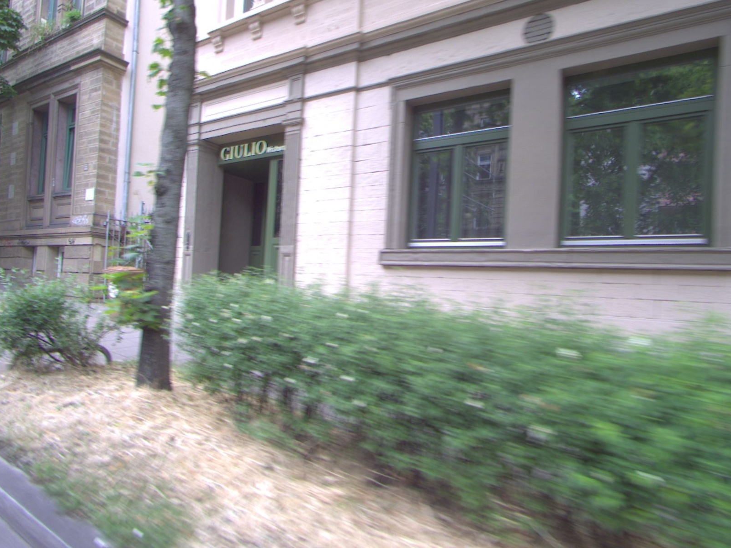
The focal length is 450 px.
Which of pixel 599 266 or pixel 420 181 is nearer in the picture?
pixel 599 266

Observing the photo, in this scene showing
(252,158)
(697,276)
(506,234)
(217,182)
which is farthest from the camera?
(217,182)

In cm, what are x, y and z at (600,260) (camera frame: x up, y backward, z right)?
(12, -436, 234)

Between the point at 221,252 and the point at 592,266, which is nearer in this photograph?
the point at 592,266

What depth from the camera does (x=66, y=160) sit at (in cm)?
1153

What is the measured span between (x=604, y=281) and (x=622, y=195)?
107cm

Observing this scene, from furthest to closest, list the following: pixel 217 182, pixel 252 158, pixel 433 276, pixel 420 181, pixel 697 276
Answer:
1. pixel 217 182
2. pixel 252 158
3. pixel 420 181
4. pixel 433 276
5. pixel 697 276

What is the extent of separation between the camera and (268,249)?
7.53 m

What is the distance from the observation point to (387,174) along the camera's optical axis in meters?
5.97

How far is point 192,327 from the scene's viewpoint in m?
2.97

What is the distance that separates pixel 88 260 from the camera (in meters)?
10.0

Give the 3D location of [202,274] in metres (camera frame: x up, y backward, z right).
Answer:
(-0.01, -8.20, -2.88)

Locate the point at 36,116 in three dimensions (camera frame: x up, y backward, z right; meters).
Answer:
(3.89, -12.25, -8.44)

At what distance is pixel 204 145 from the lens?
26.8 feet

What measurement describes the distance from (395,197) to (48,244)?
9.44 m

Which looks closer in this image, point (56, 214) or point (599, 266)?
point (599, 266)

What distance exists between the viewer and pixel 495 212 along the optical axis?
5.69 meters

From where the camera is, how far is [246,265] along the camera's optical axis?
9.27 meters

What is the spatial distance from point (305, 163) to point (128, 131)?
243 inches

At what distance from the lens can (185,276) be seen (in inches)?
319

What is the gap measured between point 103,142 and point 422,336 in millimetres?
10532

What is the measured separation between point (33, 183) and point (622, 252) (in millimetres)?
13696

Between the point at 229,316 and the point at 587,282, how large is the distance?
355cm
